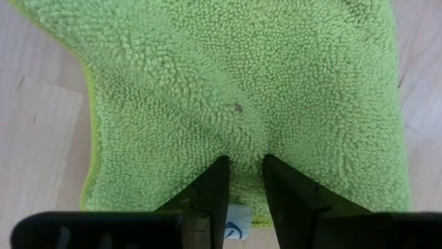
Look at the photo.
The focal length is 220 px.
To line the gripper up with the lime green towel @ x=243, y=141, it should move 1 millimetre left and 14 millimetres up.
